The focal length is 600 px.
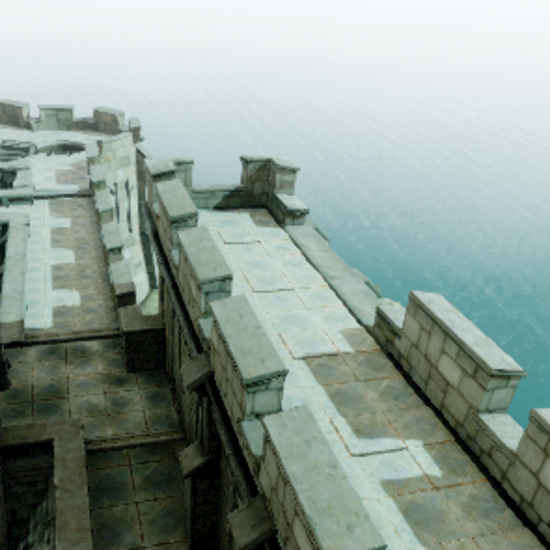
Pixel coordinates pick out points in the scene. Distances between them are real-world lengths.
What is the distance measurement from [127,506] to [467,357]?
8.51 meters

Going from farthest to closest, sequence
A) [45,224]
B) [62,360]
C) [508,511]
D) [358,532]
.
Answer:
1. [45,224]
2. [62,360]
3. [508,511]
4. [358,532]

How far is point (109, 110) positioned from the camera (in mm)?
40703

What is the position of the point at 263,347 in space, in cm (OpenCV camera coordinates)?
(-18, 110, 862)

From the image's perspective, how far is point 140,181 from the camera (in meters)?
37.7

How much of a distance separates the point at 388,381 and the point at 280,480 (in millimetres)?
4206

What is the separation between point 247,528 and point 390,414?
11.1ft

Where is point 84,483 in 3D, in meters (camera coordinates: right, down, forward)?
(-4.33, 4.77, 12.69)

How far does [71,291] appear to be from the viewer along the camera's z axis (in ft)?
73.3

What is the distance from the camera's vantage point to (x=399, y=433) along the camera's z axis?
9225 millimetres

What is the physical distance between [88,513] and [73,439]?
250cm

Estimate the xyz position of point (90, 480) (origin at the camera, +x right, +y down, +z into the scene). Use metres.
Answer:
(-4.52, 5.03, 13.66)

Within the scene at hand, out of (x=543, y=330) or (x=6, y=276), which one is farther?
(x=543, y=330)

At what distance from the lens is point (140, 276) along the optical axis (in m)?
39.4

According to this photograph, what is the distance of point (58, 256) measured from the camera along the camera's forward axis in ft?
81.8

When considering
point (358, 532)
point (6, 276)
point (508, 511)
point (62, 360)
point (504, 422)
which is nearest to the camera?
point (358, 532)

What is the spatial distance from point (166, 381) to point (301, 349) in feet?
24.7

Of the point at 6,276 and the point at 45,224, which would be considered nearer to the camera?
the point at 6,276

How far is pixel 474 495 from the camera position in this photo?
8232mm

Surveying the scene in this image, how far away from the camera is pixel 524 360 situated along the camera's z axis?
2352 inches

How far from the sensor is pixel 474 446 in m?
8.92

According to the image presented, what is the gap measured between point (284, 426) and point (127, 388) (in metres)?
10.8

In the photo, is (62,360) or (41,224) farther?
(41,224)
